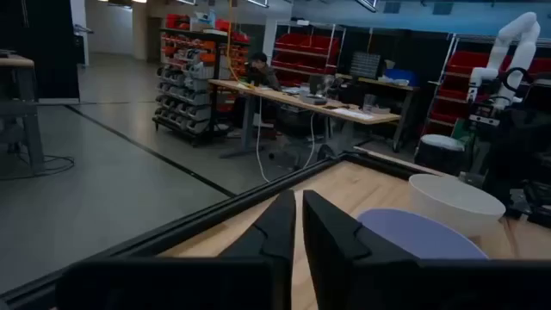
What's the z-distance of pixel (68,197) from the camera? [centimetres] 179.7 cm
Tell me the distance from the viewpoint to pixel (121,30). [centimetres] 456.9 cm
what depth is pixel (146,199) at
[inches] 75.5 in
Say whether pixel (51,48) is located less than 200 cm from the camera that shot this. Nope
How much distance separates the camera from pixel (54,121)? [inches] 119.4 in
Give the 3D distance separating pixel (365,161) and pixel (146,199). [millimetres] 1625 mm
